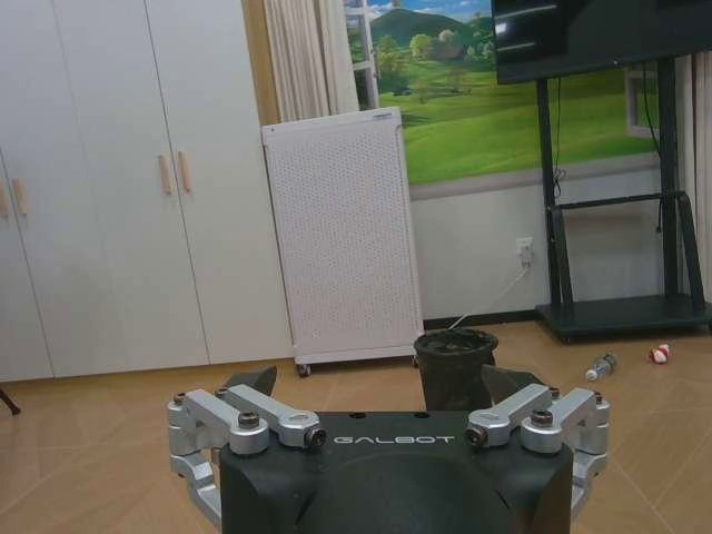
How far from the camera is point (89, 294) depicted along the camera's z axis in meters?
1.94

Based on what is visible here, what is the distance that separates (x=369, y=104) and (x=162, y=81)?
93.6cm

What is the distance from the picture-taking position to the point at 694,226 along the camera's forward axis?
6.412ft

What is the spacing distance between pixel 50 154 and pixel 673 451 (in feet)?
7.96

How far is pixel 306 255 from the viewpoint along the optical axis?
5.811 ft

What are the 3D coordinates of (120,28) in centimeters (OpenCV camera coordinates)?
(-96.1, -98.4, 173.5)

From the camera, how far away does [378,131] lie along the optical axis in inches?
65.79

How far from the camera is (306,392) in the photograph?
1.69 meters

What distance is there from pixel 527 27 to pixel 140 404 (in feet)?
7.29

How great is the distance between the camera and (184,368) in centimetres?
208.1

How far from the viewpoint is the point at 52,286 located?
1947mm

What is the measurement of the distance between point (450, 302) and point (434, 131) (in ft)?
2.83

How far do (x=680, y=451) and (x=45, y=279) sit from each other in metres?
2.41

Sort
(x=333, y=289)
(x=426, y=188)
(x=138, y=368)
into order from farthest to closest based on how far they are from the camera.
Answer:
(x=426, y=188), (x=138, y=368), (x=333, y=289)

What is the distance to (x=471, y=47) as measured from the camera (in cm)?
206.4

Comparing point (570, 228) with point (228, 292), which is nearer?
point (228, 292)

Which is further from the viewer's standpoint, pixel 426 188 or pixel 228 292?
pixel 426 188

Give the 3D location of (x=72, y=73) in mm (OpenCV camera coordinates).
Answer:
(-1184, -822, 1782)

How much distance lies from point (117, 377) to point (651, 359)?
229.3 cm

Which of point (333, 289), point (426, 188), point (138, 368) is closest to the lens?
point (333, 289)

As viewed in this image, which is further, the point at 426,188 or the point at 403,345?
the point at 426,188

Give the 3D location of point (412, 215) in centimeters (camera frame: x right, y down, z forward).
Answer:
(26.7, -29.0, 221.1)

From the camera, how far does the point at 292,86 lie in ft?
6.67
